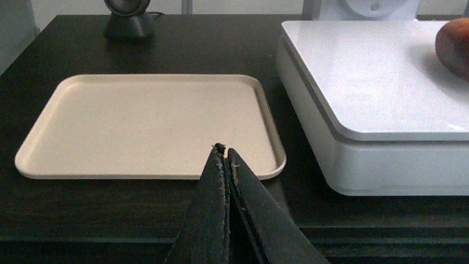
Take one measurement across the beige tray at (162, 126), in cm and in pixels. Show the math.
Physical size: about 30.6 cm
Edge pixels: (33, 126), (274, 126)
Apparent size = 274 - 33 = 241 px
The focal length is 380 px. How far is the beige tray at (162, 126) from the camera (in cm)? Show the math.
Distance from the camera = focal length * physical size / apparent size = 380 * 30.6 / 241 = 48.2 cm
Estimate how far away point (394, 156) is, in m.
0.34
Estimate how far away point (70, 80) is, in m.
0.58
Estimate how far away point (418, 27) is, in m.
0.55
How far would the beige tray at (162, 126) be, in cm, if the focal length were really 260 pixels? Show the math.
Distance from the camera = focal length * physical size / apparent size = 260 * 30.6 / 241 = 33.0 cm
